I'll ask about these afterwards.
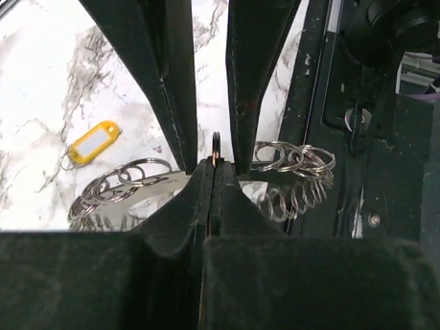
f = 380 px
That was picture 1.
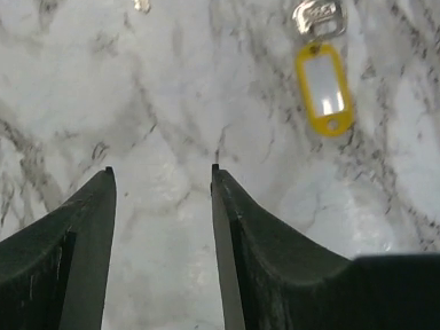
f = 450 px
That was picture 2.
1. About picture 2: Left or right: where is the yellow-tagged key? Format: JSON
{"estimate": "right"}
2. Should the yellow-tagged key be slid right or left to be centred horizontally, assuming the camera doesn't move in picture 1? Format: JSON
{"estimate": "right"}
